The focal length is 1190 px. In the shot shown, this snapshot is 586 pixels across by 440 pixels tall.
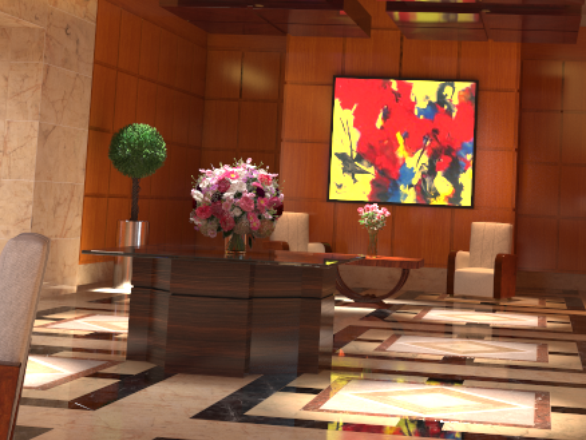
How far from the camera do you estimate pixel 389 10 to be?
13060mm

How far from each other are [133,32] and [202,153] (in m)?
3.74

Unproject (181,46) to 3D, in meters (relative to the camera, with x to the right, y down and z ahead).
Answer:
(-1.66, -2.58, 17.53)

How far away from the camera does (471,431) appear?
243 inches

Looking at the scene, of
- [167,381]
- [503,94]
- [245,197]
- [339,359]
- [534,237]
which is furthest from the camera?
[534,237]

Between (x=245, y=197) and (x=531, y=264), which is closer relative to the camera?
(x=245, y=197)

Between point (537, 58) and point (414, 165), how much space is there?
3.30 m

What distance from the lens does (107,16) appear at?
47.8 feet

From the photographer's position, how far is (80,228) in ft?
44.0

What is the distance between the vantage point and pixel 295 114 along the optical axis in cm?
1636

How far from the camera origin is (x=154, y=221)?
16.9 m

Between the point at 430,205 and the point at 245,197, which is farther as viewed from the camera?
the point at 430,205

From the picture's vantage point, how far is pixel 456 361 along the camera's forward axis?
8.88 m

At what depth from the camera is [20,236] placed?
4037mm

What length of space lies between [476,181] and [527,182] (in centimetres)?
229

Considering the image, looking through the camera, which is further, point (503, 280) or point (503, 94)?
point (503, 94)

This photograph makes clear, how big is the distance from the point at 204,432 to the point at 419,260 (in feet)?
25.1

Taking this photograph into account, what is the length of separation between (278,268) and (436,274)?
841 cm

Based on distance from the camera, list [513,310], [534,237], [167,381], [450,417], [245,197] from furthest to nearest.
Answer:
[534,237], [513,310], [245,197], [167,381], [450,417]

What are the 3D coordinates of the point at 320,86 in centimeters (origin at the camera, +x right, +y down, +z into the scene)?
(38, -184, 1628)

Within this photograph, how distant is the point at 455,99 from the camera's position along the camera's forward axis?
1583 centimetres

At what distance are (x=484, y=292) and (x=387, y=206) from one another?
201 cm

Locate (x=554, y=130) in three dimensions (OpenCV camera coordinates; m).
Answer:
(3.97, -1.35, 17.76)
